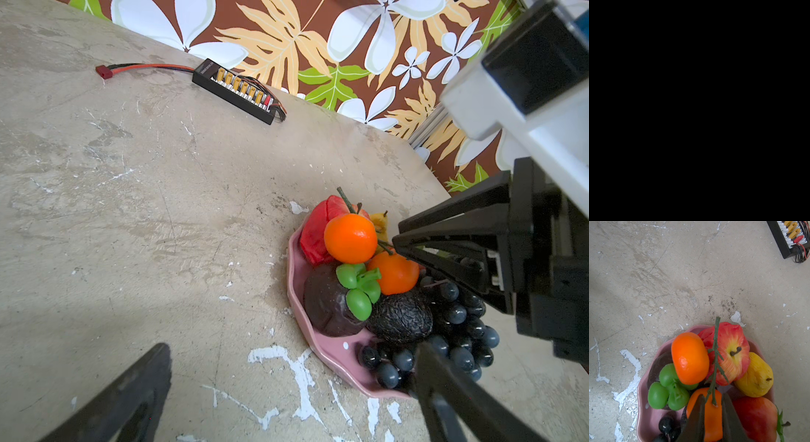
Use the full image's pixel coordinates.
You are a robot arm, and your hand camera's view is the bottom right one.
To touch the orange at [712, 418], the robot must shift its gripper 0.000m right, 0.020m down and 0.001m forward.
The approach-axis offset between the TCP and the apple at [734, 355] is 0.046m.
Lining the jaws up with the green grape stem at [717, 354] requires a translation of 0.004m right and 0.015m up.
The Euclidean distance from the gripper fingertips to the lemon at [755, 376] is 0.080m.
